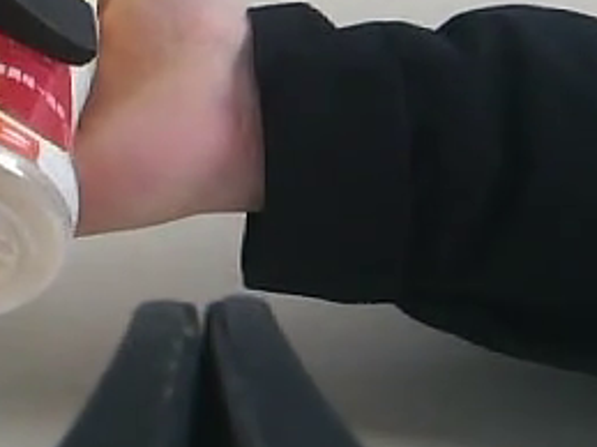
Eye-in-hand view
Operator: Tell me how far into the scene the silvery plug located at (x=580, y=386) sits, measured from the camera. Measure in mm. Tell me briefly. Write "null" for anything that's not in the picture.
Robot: null
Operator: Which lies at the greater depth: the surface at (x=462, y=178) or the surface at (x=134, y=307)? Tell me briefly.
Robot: The surface at (x=134, y=307), by depth.
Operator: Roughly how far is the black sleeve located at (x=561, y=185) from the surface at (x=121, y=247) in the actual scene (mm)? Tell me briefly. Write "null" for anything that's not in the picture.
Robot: 199 mm or so.
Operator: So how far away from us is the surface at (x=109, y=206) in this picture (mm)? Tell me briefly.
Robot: It's about 319 mm away.
